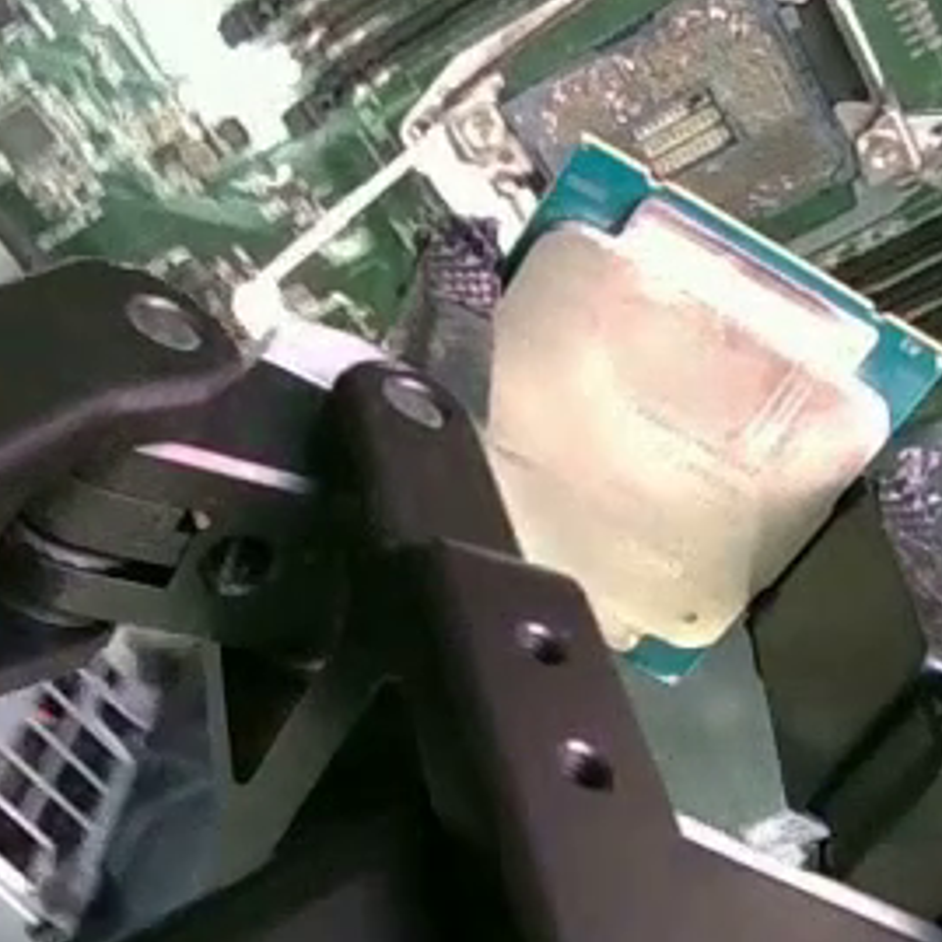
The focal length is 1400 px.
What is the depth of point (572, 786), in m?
0.08
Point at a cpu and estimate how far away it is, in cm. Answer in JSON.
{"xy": [698, 442], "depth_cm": 14.5}
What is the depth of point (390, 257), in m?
0.31
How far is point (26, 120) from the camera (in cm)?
29.6
